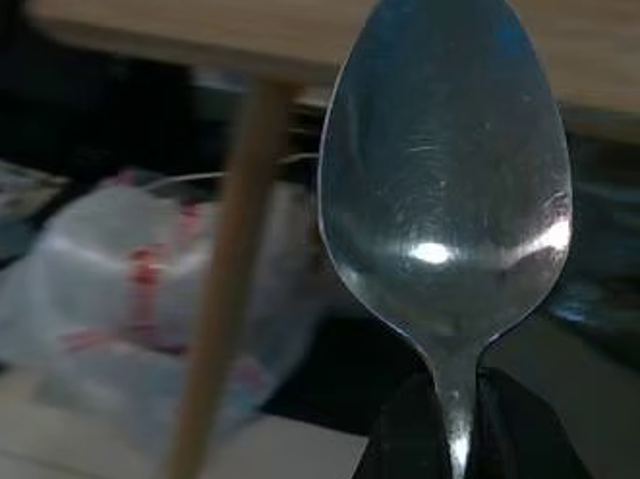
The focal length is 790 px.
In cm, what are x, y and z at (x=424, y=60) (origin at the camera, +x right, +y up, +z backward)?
(1.7, 2.9, -12.9)

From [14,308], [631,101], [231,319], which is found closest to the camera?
[631,101]

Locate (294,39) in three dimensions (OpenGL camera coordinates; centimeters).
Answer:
(-1.4, 11.9, -47.8)

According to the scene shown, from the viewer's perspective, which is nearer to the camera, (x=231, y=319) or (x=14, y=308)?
(x=231, y=319)

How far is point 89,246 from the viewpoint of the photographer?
1.06 meters

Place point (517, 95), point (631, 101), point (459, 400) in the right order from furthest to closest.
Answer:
point (631, 101)
point (517, 95)
point (459, 400)

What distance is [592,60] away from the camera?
46.3 cm

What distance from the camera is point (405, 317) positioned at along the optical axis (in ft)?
0.36

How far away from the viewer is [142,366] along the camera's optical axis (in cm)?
104.8

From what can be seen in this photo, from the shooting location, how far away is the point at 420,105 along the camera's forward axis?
12.5cm

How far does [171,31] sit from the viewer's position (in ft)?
1.58

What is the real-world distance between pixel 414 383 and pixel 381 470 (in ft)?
0.07

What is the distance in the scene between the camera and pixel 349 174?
0.401ft

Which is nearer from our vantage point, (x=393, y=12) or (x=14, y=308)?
(x=393, y=12)

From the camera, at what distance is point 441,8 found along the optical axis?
13.3 centimetres

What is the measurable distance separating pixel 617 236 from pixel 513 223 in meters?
0.75

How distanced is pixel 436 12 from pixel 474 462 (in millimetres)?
80

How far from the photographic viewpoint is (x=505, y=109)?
0.408 feet

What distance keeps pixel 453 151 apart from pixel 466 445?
0.05 meters

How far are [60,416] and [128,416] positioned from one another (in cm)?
10.3

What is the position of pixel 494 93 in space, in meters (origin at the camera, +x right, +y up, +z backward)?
(0.028, 0.023, -0.126)

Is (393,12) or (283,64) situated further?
(283,64)
